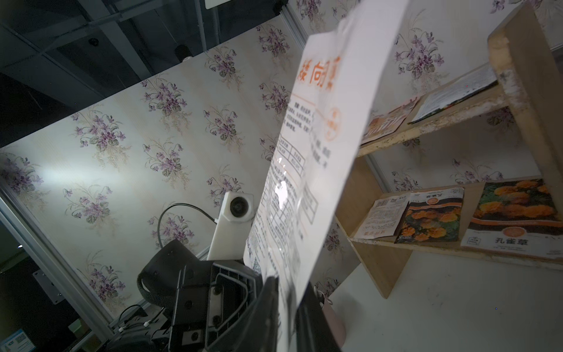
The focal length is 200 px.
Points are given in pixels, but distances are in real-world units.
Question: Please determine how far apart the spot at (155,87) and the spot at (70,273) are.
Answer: Roughly 557 mm.

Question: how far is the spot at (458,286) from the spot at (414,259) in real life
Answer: Roughly 142 mm.

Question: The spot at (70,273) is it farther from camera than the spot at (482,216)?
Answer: Yes.

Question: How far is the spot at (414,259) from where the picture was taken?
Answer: Roughly 632 mm.

